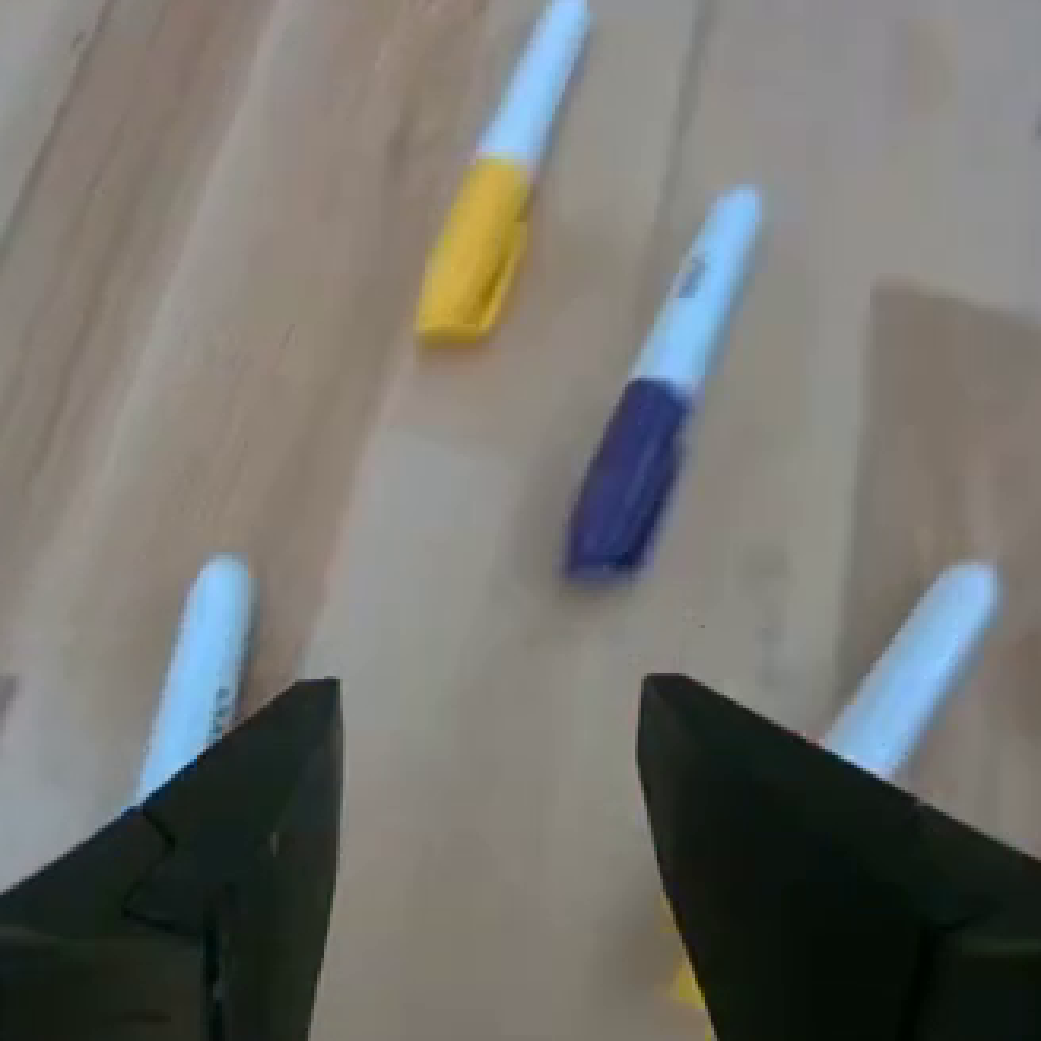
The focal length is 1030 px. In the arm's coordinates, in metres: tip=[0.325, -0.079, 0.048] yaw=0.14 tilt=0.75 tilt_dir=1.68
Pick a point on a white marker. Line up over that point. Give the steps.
White marker: at (204, 671)
Going straight down, the gripper lands at: (464, 813)
Gap right in the image: about -0.039 m
Gap up in the image: about 0.021 m
Image right, in the arm's axes = (cos(yaw), sin(yaw)) = (cos(0.14), sin(0.14)) = (0.990, 0.140)
Image up, in the arm's axes = (-sin(yaw), cos(yaw)) = (-0.140, 0.990)
Move = gap right * image right + gap up * image up = -0.039 * (0.990, 0.140) + 0.021 * (-0.140, 0.990) = (-0.042, 0.015) m
Target = tip + move = (0.325, -0.079) + (-0.042, 0.015) = (0.283, -0.064) m
Length of the move = sqrt((-0.042)^2 + 0.015^2) = 0.045 m
Lined up to begin with (within 0.02 m)? 0.045 >= 0.02, so no
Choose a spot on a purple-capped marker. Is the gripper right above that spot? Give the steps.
Purple-capped marker: at (636, 464)
Going straight down, the gripper lands at: (464, 813)
Gap right in the image: about 0.030 m
Gap up in the image: about 0.056 m
Image right, in the arm's axes = (cos(yaw), sin(yaw)) = (cos(0.14), sin(0.14)) = (0.990, 0.140)
Image up, in the arm's axes = (-sin(yaw), cos(yaw)) = (-0.140, 0.990)
Move = gap right * image right + gap up * image up = 0.030 * (0.990, 0.140) + 0.056 * (-0.140, 0.990) = (0.022, 0.060) m
Target = tip + move = (0.325, -0.079) + (0.022, 0.060) = (0.347, -0.019) m
Length of the move = sqrt(0.022^2 + 0.060^2) = 0.064 m
Lined up (within 0.02 m)? 0.064 >= 0.02, so no
